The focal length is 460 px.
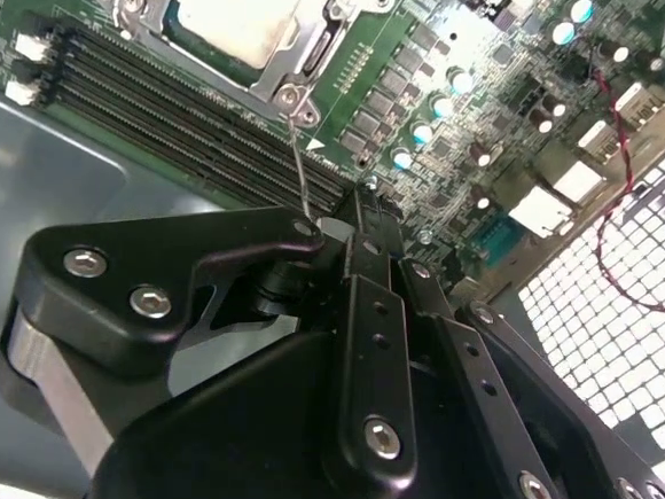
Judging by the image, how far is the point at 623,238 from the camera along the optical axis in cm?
16.8

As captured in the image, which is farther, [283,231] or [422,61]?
[422,61]

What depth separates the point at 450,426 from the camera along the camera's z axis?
0.080 m

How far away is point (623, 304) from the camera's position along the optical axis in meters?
0.156

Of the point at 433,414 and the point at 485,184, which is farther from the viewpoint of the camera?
the point at 485,184

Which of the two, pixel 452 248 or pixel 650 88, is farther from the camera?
pixel 452 248

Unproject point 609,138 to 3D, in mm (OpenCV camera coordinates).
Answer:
(115, -46, 185)

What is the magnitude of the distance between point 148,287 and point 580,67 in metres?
0.188

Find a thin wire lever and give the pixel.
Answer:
(302,178)

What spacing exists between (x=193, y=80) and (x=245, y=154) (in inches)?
1.51

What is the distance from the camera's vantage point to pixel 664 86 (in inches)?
6.99

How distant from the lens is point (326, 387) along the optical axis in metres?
0.076

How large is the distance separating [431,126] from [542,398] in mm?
135

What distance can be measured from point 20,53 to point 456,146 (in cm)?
19.3

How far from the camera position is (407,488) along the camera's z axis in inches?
2.55

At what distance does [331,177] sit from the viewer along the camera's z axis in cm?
21.4

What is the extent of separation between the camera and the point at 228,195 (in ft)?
0.730

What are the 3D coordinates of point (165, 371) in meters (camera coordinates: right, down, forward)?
(-0.026, 0.019, 0.072)
